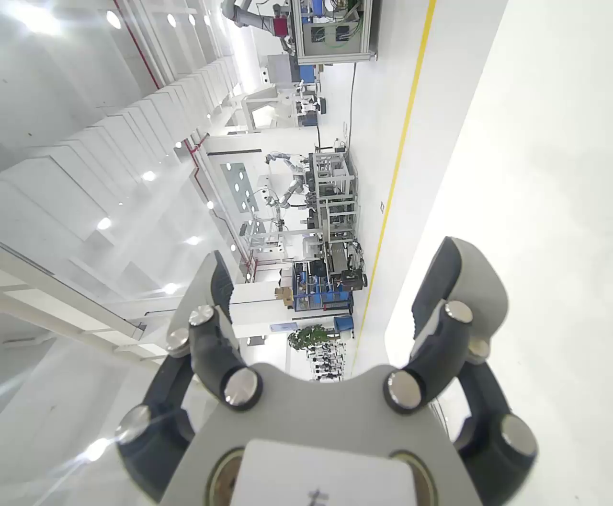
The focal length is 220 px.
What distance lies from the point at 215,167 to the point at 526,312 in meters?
7.028

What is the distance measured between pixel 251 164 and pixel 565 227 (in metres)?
6.542

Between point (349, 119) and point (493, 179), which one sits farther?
point (349, 119)

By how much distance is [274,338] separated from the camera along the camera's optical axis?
6916 millimetres

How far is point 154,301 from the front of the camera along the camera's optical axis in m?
4.656

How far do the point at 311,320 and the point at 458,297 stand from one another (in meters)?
6.228

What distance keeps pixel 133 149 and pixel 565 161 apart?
4569 mm

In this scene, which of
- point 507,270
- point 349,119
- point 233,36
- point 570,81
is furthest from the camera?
point 233,36

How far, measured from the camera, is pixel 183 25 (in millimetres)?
4287

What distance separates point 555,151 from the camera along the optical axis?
0.671 ft

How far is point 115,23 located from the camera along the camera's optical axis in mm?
3264

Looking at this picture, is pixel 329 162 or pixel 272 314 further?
pixel 272 314

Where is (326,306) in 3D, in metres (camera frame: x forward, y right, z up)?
(5.761, 0.050, -1.895)

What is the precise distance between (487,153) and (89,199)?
4.525m

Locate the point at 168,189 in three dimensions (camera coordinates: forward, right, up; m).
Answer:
(4.435, -3.265, 0.991)

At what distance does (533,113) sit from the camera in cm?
22.5

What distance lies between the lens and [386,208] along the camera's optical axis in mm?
2685

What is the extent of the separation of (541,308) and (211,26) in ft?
23.864

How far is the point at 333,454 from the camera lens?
45 mm

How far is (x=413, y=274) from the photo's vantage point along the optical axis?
1.754 feet

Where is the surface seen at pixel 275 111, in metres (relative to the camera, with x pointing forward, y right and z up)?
(5.552, -1.291, 3.270)

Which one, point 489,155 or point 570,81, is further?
point 489,155

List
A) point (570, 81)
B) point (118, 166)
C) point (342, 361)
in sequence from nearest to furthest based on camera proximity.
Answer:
point (570, 81)
point (118, 166)
point (342, 361)
